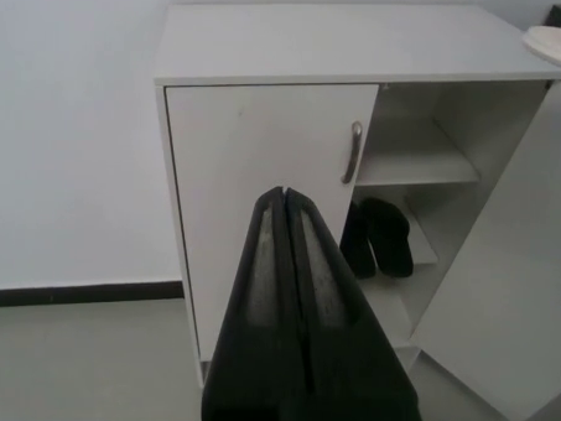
depth of the black slippers: 89.0 cm
lens-to-surface at (482,334) distance: 81.5 cm
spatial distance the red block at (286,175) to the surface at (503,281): red block not visible
the surface at (440,270) z distance from camera: 86.6 cm
